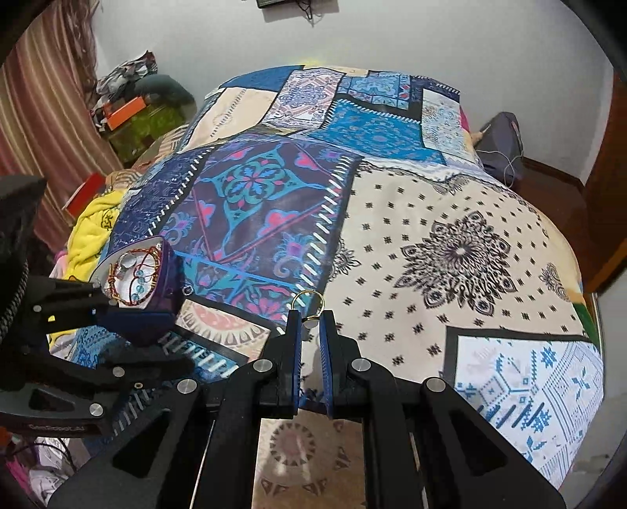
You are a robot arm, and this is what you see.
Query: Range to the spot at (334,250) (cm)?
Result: 20.9
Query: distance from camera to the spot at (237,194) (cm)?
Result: 25.0
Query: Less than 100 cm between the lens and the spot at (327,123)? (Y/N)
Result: Y
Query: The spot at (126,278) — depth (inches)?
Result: 7.3
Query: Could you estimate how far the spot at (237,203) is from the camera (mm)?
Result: 246
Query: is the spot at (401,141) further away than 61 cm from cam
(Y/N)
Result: N
